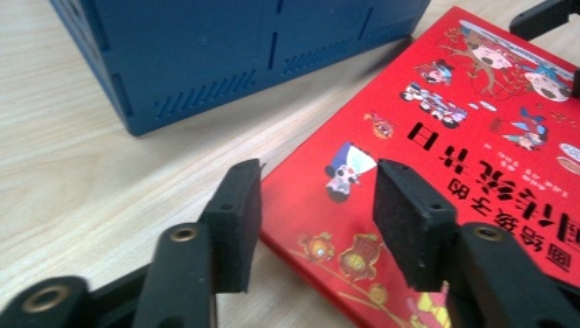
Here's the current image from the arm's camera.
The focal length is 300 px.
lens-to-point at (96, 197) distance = 13 centimeters
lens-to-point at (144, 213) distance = 13 centimeters
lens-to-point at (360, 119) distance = 14 centimeters
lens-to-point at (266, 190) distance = 10 centimeters
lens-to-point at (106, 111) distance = 16 centimeters
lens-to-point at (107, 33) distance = 11 centimeters
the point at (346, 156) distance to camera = 12 centimeters
